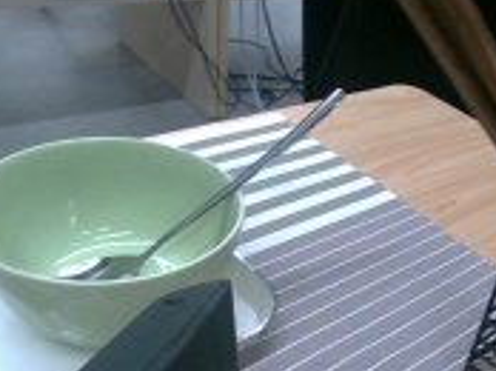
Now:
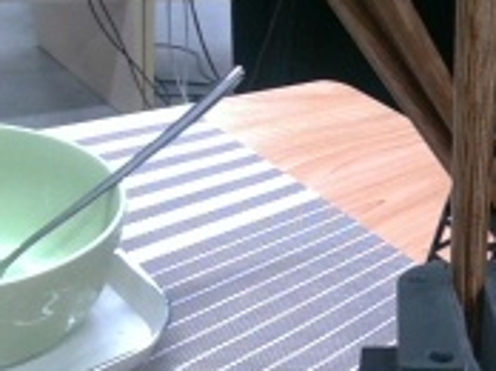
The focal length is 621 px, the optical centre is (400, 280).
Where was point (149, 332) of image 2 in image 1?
[259, 319]
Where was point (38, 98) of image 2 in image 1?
[121, 93]
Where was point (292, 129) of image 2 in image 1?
[370, 133]
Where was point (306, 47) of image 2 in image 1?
[372, 43]
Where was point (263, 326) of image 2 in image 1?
[353, 315]
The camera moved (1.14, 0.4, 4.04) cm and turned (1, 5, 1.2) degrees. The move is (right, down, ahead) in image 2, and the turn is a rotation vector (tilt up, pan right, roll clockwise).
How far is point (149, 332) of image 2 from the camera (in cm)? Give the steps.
Same point in image 1: (259, 319)
Lens distortion: small
Without the rotation = (259, 319) rotated by (-1, -5, -1.2) degrees = (201, 335)
Parallax in x = 201 − 149 = 52 px
Pixels from centre = 201 − 400 = -199 px
Depth = (focal length × move right − pixels from centre × move ahead) / parallax = (621 × 1.14 − (-199) × 4.04) / 52 = (707.94 − (-803.96)) / 52 = 1511.9 / 52 = 29.1 cm
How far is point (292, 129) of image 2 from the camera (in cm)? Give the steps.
Same point in image 1: (370, 133)
Lens distortion: small
Without the rotation = (370, 133) rotated by (-1, -5, -1.2) degrees = (313, 144)
Parallax in x = 313 − 292 = 21 px
Pixels from centre = 313 − 400 = -87 px
Depth = (focal length × move right − pixels from centre × move ahead) / parallax = (621 × 1.14 − (-87) × 4.04) / 21 = (707.94 − (-351.48)) / 21 = 1059.42 / 21 = 50.4 cm
